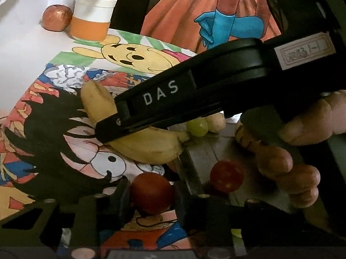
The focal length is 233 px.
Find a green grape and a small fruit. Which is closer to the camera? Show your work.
Green grape: pixel (197, 127), depth ≈ 25.4 cm
Small fruit: pixel (151, 192), depth ≈ 14.4 cm
Depths: 14.4 < 25.4
Closer to the camera: small fruit
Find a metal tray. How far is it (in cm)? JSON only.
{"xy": [198, 164], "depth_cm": 22.0}
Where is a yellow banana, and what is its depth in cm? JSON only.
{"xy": [145, 143], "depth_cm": 18.2}
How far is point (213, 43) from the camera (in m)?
0.740
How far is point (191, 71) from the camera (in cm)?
11.3
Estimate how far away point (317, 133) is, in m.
0.099
